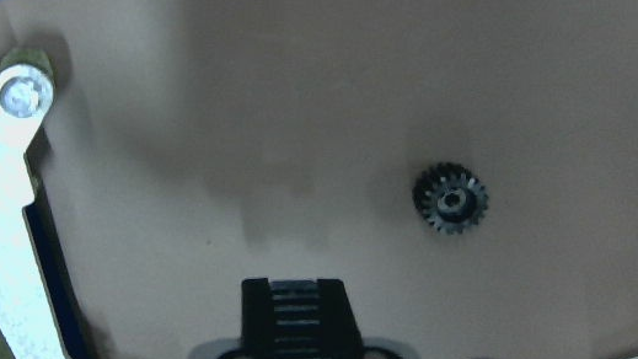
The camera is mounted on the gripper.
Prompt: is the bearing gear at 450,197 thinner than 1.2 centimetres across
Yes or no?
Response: No.

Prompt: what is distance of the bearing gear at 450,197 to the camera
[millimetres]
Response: 185 millimetres.

